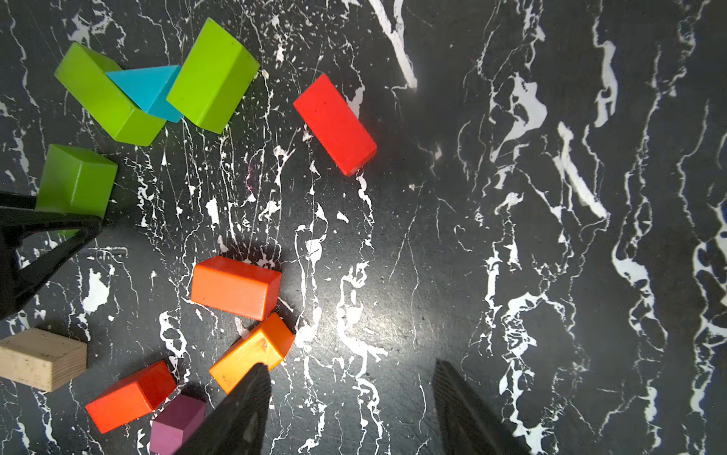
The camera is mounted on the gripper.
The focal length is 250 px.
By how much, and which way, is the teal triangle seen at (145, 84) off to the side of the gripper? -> 15.0 cm to the left
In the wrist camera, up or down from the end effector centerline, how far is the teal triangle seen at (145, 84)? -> 9.3 cm up
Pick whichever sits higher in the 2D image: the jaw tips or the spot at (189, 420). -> the jaw tips
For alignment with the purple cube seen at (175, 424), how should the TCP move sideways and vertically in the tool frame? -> 15.7 cm to the left, then 15.1 cm down
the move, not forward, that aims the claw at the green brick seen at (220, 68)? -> 9.3 cm to the left, then 10.2 cm up
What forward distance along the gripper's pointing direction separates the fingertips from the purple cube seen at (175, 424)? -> 6.3 cm
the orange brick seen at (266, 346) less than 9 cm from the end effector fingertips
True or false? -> false
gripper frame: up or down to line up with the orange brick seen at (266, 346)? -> down
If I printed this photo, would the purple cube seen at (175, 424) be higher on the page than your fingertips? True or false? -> false
